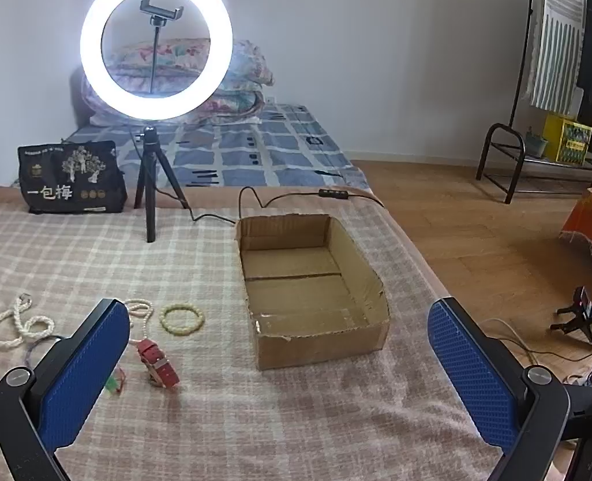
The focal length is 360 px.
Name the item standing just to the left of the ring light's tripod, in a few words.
A black bag with a tree design
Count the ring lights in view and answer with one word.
One
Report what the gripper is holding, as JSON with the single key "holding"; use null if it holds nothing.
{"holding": null}
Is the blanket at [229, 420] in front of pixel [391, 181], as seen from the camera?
Yes
